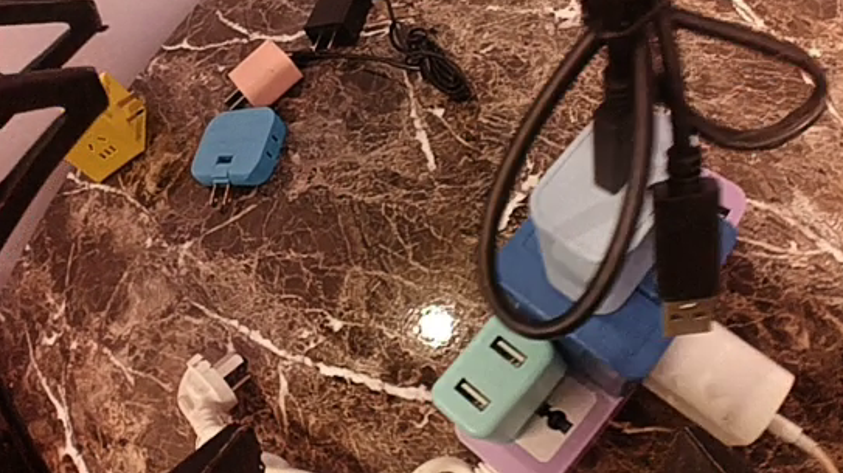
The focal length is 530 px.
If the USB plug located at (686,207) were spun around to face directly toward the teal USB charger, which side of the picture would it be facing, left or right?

left

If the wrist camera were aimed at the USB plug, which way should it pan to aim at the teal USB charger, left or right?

left

